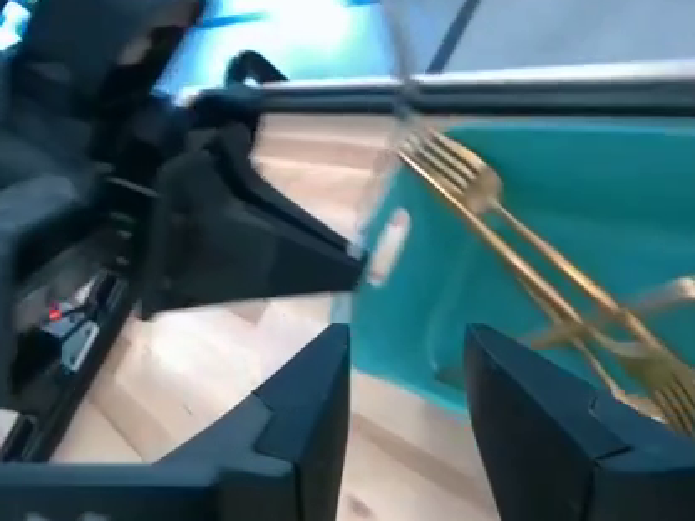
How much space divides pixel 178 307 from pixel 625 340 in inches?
8.21

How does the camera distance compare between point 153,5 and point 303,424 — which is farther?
point 153,5

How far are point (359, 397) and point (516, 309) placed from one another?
120mm

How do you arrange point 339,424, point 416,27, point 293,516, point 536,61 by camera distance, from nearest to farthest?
point 293,516, point 339,424, point 536,61, point 416,27

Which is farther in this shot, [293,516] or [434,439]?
[434,439]

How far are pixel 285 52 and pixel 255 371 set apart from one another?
91.16 inches

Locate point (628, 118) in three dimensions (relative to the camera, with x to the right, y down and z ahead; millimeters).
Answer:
(171, -86, 325)

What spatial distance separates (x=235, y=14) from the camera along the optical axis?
10.052ft

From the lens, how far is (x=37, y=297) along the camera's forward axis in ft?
0.491

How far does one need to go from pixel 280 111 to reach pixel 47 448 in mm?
422

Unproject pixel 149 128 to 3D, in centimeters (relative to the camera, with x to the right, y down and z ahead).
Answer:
(-7.2, -4.8, 20.3)

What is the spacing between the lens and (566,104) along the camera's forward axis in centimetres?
34.9

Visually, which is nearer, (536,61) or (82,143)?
(82,143)

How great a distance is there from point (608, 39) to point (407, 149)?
4.417 ft

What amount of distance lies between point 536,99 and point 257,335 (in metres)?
0.278

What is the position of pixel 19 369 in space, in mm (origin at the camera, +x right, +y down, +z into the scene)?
(-86, 29, 146)

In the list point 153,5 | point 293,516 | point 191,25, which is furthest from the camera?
point 191,25

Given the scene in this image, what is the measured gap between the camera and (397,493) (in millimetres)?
315

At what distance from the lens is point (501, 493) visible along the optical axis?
0.284ft

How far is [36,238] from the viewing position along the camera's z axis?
0.459 ft

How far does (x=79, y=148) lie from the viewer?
18.3 cm

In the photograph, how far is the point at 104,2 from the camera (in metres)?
0.176

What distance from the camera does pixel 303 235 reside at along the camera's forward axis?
0.675 feet
